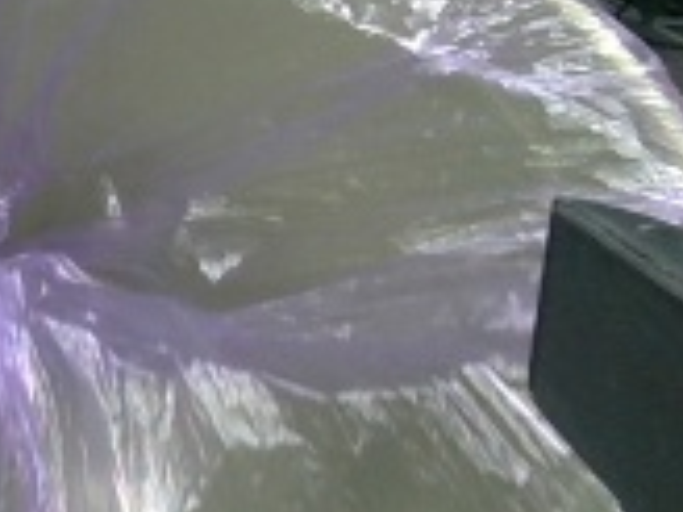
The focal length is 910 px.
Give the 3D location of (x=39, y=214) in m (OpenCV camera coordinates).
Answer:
(-0.090, -0.012, 0.259)

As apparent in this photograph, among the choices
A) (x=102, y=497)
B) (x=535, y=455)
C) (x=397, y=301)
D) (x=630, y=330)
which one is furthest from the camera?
(x=397, y=301)

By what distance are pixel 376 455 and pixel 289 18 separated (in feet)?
0.365

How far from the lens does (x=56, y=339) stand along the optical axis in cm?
13.4

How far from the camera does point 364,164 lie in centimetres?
21.9

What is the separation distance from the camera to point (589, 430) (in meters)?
0.098

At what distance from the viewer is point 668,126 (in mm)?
207

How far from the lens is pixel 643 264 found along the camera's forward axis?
3.55 inches

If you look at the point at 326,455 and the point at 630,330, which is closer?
the point at 630,330

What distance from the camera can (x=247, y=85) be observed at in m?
0.222

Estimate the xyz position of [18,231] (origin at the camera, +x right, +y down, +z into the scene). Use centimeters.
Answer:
(-9.7, -0.7, 26.2)

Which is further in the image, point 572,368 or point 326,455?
point 326,455

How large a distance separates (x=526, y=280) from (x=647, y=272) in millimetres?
110

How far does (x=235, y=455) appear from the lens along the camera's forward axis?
0.442 feet

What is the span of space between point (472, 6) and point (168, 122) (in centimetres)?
8.0

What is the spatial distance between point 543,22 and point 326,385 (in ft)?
0.387

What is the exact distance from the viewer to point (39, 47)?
0.710 ft

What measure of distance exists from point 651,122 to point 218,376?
0.117 meters

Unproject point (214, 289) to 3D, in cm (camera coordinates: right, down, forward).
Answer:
(-3.3, 0.8, 23.0)

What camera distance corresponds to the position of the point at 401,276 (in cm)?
21.0

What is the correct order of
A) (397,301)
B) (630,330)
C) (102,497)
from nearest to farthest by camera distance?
(630,330) → (102,497) → (397,301)

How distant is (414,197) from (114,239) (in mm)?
91

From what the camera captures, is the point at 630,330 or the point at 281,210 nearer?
the point at 630,330
